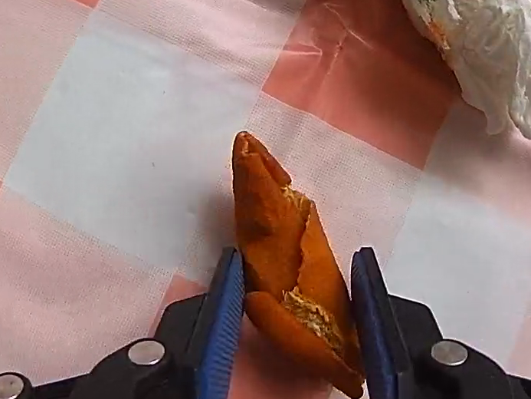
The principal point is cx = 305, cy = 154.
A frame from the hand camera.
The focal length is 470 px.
Question: I need the 3D location of the crumpled white tissue in the camera's coordinate frame (x right, y down, z forward). What is it in millimeters?
Answer: (51, -30, 114)

Question: Compute the position of the orange peel relative to the camera in millimeters. Axis convention: x right, y down, z forward.
Answer: (-2, 28, 112)

